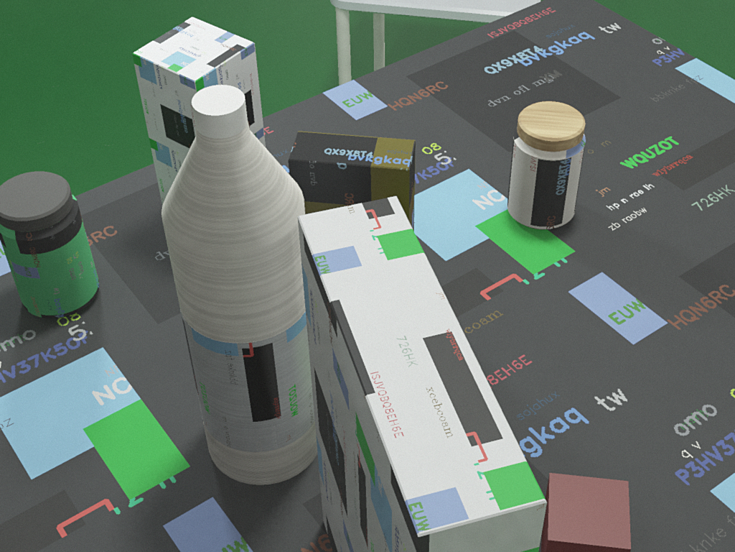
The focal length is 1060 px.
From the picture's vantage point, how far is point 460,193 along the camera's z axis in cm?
102.5

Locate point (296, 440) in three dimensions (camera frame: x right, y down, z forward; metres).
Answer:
(-0.051, 0.118, 0.767)

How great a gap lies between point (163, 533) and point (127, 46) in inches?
94.54

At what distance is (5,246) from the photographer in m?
0.862

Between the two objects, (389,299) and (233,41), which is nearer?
(389,299)

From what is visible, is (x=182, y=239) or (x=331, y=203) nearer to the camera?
(x=182, y=239)

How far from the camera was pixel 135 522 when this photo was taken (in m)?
0.765

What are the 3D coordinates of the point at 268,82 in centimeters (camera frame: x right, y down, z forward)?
(-26.3, -51.2, 281.2)

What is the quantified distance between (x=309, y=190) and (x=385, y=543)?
369 mm

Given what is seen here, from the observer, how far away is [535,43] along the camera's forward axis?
121.6 cm

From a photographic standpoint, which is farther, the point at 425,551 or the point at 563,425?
the point at 563,425

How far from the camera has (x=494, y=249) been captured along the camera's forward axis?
38.09 inches

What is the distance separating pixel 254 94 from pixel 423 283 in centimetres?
43.4

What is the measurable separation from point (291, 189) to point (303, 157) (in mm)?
157

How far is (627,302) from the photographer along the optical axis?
0.915m

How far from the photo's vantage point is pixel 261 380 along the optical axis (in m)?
0.707

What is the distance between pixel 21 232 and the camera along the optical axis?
2.772 feet
